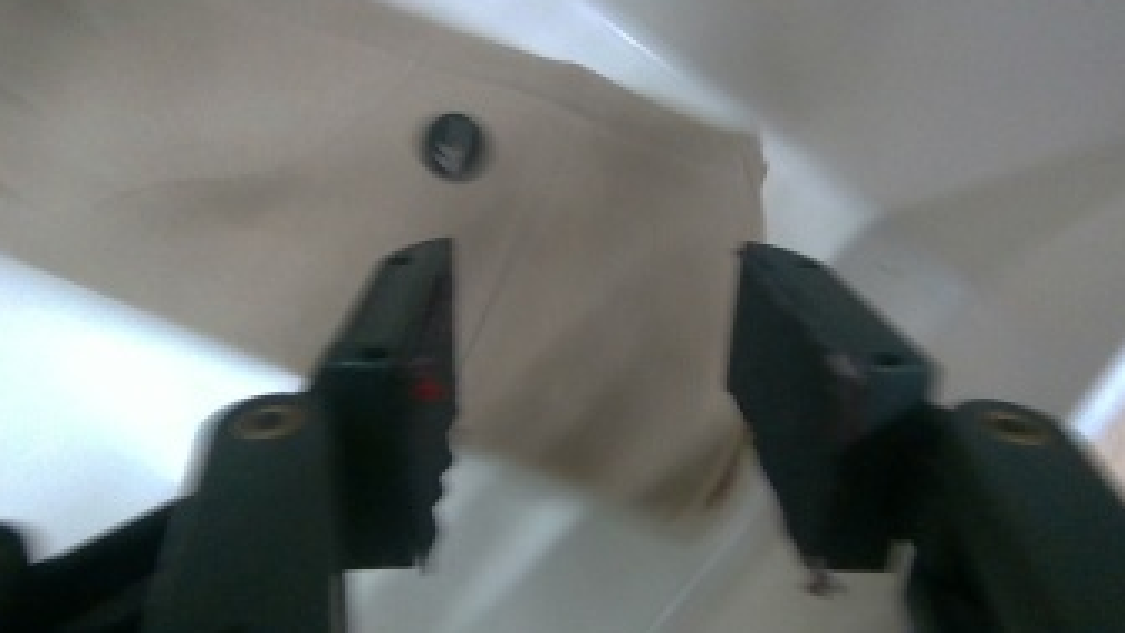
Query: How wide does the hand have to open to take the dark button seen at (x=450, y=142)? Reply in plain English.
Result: My estimate is 0.6 in.
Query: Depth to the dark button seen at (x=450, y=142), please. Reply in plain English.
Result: 7.2 in from the camera.
